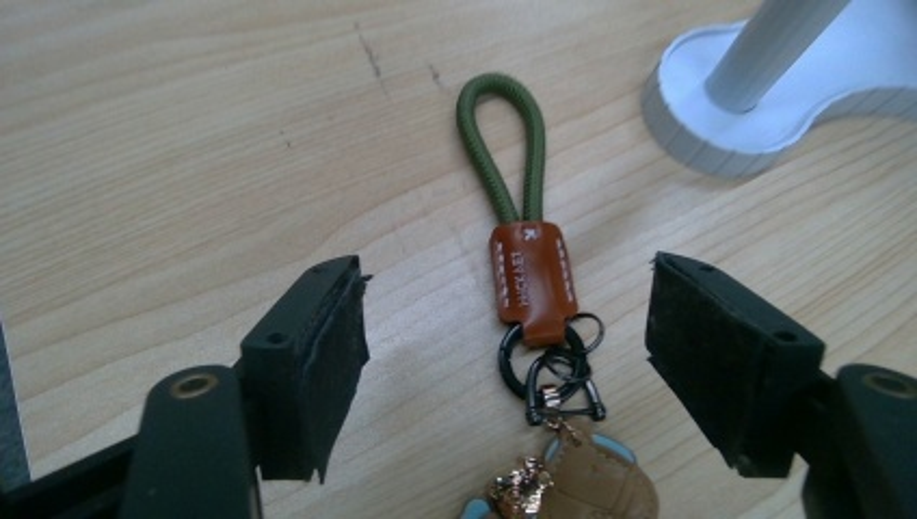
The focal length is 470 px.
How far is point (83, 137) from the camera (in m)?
0.173
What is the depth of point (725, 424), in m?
0.075
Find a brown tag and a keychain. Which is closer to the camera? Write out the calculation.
Brown tag: at (533, 275), depth ≈ 15.2 cm
Keychain: at (585, 481), depth ≈ 12.9 cm
Comparison: 12.9 < 15.2
Answer: keychain
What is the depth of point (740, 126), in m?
0.169
